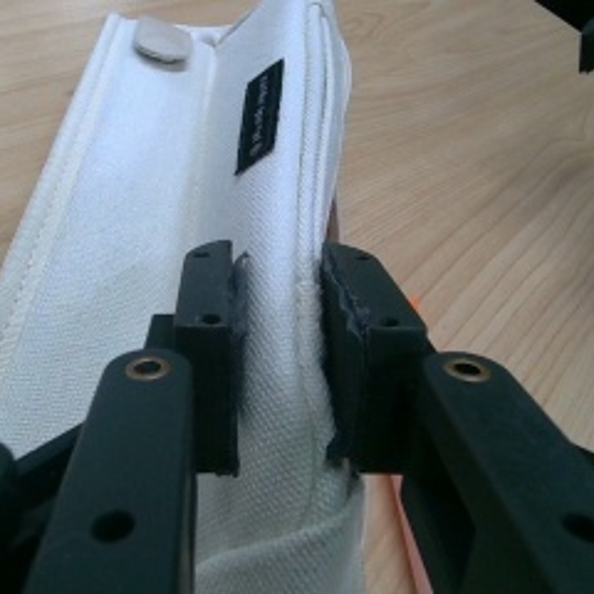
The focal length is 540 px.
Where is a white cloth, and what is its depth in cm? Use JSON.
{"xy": [142, 194], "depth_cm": 20.3}
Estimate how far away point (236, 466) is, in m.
0.09
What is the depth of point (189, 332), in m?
0.08
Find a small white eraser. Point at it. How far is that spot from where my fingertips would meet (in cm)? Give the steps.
Where the fingertips would meet: pixel (290, 306), depth ≈ 11.2 cm
Small white eraser: pixel (159, 40), depth ≈ 24.6 cm
Forward = object depth - fingertip depth = 24.6 - 11.2 = 13.4 cm
Right of the fingertips ≈ -4.8 cm
Down from the fingertips ≈ -12.0 cm
Straight-line distance = √(forward² + right² + down²) = √(13.4² + (-4.8)² + (-12.0)²) = 18.6 cm
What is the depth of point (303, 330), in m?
0.10
